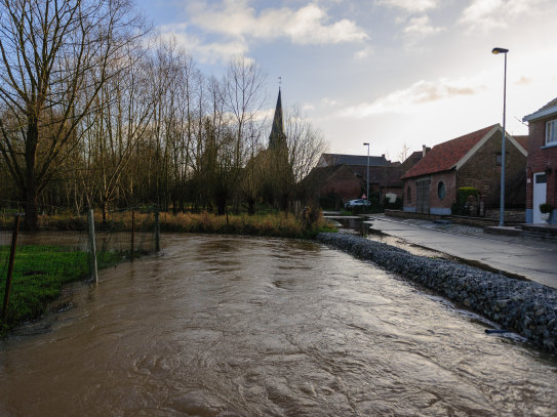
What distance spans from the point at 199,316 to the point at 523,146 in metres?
32.4

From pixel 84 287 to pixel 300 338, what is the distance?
4.80 metres

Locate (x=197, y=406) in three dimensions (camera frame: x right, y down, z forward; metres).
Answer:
(-0.76, 1.86, 3.44)

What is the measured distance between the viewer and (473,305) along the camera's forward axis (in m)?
6.32

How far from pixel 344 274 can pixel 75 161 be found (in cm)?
1659

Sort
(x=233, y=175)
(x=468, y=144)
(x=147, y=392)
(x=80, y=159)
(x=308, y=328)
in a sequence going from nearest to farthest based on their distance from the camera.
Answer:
(x=147, y=392), (x=308, y=328), (x=80, y=159), (x=233, y=175), (x=468, y=144)

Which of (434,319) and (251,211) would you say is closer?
(434,319)

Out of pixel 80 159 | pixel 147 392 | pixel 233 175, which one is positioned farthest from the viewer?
pixel 233 175

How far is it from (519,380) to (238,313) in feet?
12.7

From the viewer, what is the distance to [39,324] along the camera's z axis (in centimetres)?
528

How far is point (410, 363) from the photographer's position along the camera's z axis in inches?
169

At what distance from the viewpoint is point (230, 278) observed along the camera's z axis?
853 centimetres

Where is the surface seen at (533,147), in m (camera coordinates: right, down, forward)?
(13.28, -3.20, 18.91)

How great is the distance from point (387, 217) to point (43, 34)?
27894 millimetres

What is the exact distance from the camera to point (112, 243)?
484 inches

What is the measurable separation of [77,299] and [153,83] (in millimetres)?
17607

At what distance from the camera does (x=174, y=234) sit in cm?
1816

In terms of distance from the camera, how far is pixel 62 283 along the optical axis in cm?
731

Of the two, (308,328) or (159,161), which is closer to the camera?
(308,328)

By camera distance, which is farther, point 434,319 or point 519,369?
point 434,319

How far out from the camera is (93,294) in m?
6.91

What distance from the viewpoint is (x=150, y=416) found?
10.7 ft

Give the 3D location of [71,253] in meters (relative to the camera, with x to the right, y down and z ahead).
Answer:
(-5.87, 1.28, 10.41)
